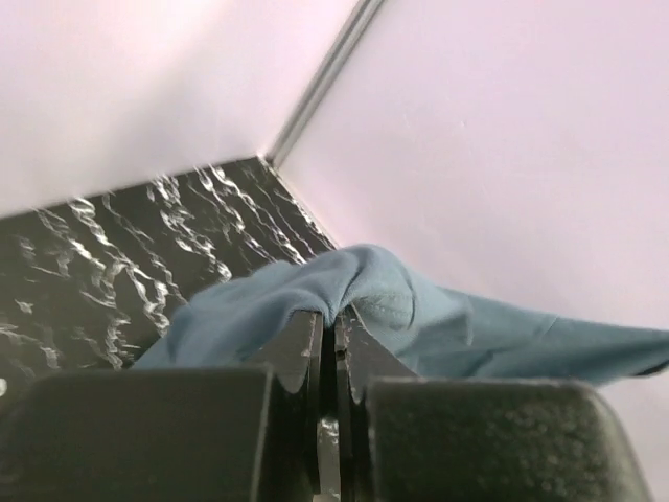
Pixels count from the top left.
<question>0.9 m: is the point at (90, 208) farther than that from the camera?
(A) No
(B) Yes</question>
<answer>(A) No</answer>
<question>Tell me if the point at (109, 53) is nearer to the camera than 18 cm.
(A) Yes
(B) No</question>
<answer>(B) No</answer>
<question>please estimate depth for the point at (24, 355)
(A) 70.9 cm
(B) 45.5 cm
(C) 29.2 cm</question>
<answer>(B) 45.5 cm</answer>
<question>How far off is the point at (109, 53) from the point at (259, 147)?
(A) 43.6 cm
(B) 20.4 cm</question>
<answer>(A) 43.6 cm</answer>
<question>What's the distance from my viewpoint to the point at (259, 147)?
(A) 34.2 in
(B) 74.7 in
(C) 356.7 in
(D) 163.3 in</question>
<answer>(A) 34.2 in</answer>
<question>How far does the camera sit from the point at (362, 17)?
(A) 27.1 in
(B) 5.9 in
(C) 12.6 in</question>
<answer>(A) 27.1 in</answer>
